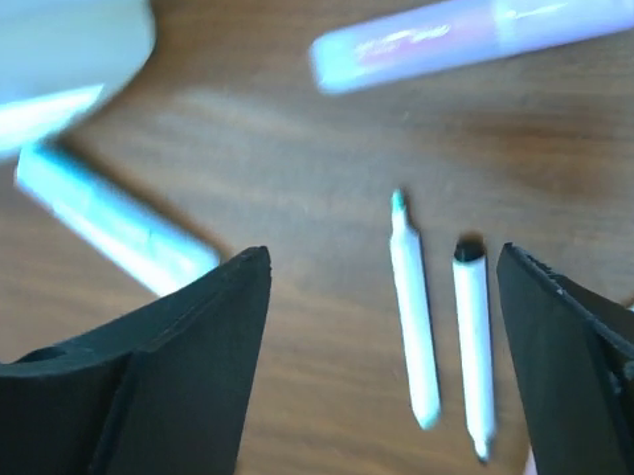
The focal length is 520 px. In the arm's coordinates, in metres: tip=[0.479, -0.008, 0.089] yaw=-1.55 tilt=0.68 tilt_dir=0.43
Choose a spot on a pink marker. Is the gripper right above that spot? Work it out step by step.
Pink marker: at (587, 0)
Where the gripper would land: (439, 194)
Error right in the image ≈ 0.051 m
Error up in the image ≈ 0.073 m
Image right, in the arm's axes = (cos(yaw), sin(yaw)) = (cos(-1.55), sin(-1.55)) = (0.021, -1.000)
Image up, in the arm's axes = (-sin(yaw), cos(yaw)) = (1.000, 0.021)
Move = error right * image right + error up * image up = 0.051 * (0.021, -1.000) + 0.073 * (1.000, 0.021) = (0.074, -0.049) m
Target = tip + move = (0.479, -0.008) + (0.074, -0.049) = (0.553, -0.057) m
Distance to move = sqrt(0.074^2 + (-0.049)^2) = 0.089 m
Lined up (within 0.02 m)? 0.089 >= 0.02, so no
